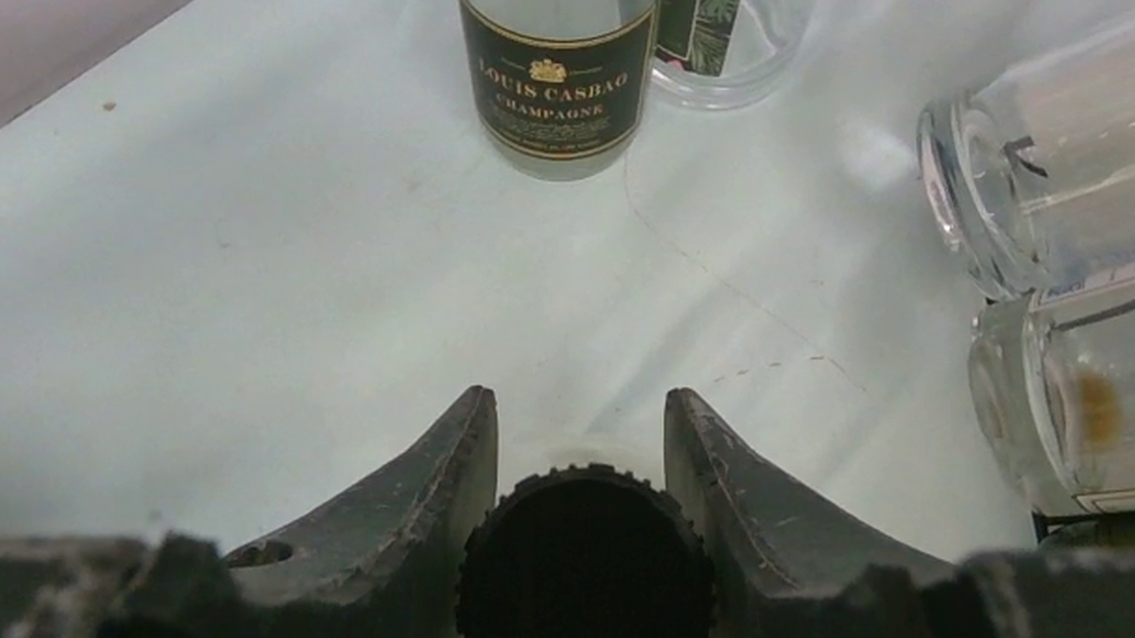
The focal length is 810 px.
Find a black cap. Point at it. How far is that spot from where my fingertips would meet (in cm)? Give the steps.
Where the fingertips would meet: pixel (580, 407), depth ~ 14.9 cm
Black cap: pixel (586, 590), depth ~ 8.6 cm
Forward = object depth - fingertip depth = 8.6 - 14.9 = -6.3 cm
Right of the fingertips ~ 0.1 cm
Down from the fingertips ~ 1.2 cm
Straight-line distance = sqrt(forward**2 + right**2 + down**2) = sqrt((-6.3)**2 + 0.1**2 + 1.2**2) = 6.4 cm
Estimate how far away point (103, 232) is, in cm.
37.7
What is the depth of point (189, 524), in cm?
32.9
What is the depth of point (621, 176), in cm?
39.7
